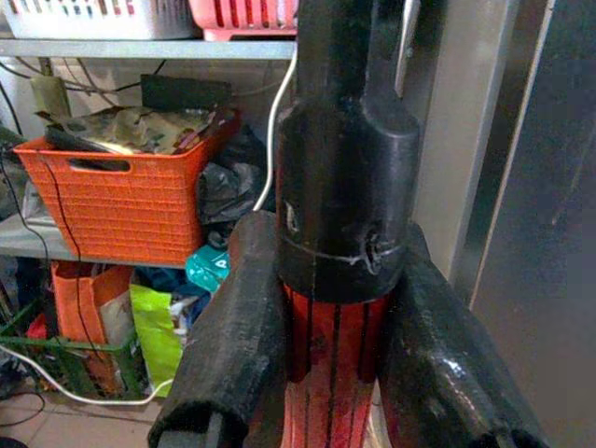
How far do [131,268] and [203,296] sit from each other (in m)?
0.165

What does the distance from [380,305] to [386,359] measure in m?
0.013

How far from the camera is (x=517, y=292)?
362 mm

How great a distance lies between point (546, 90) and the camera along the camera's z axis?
0.275 m

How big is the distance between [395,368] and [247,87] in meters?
0.897

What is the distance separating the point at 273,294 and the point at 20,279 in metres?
1.085

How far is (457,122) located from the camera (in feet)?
1.363

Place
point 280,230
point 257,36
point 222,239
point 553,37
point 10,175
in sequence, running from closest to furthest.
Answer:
point 280,230 → point 553,37 → point 257,36 → point 222,239 → point 10,175

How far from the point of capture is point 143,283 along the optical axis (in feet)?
2.685

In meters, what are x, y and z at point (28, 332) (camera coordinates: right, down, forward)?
(-0.622, 0.251, 0.878)

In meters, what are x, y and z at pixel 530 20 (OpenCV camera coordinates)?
(0.169, -0.148, 0.272)

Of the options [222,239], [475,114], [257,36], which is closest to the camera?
[475,114]

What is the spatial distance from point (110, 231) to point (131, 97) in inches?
17.87

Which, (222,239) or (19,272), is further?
(19,272)

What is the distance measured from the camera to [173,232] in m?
0.650

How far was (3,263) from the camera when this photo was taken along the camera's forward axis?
2.899 ft

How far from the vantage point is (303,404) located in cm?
8.1

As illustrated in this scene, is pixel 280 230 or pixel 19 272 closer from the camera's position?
pixel 280 230

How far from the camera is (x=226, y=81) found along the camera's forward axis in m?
0.887

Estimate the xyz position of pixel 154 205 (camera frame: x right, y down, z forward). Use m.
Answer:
(-0.236, -0.030, 0.625)

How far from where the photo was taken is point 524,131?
0.291 m

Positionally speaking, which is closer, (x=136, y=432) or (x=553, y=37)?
(x=553, y=37)
